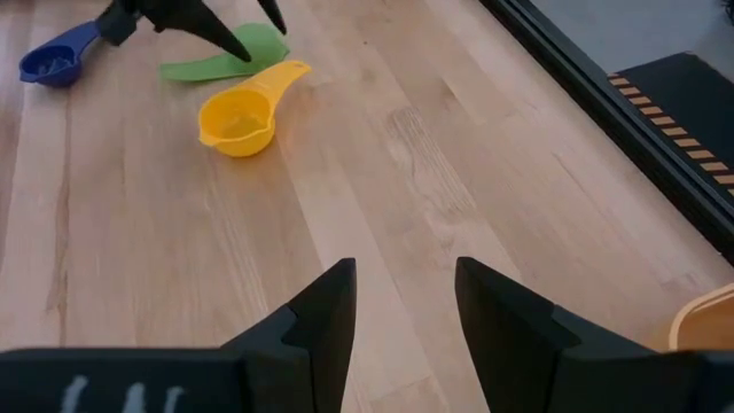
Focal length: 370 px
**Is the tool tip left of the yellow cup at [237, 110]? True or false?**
false

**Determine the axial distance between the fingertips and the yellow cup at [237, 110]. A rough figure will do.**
The yellow cup at [237, 110] is 26 centimeters ahead.

